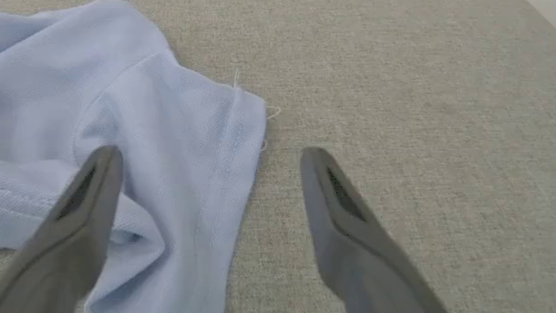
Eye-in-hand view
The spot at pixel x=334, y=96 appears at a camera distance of twenty-six centimetres.
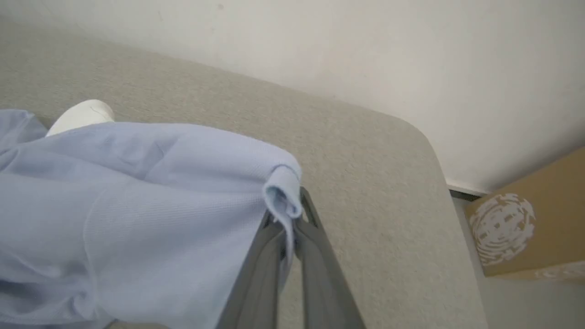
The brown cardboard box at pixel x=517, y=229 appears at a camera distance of sixty-one centimetres.
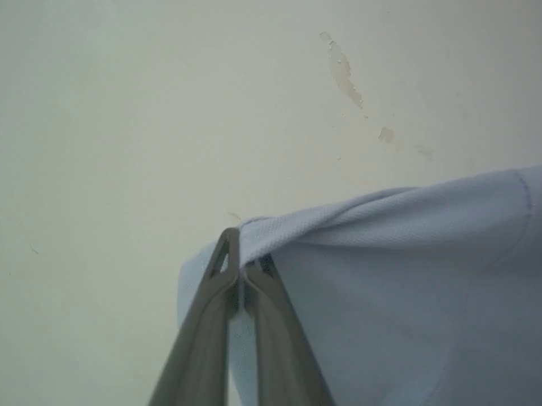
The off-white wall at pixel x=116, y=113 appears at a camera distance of thirty-three centimetres.
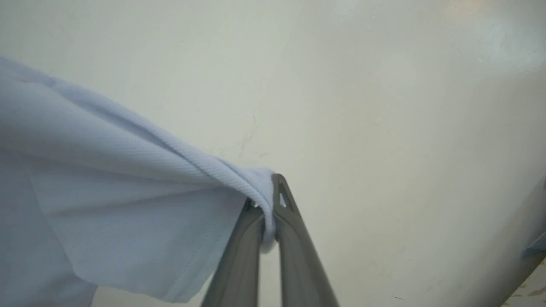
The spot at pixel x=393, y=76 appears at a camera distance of thirty-four centimetres.
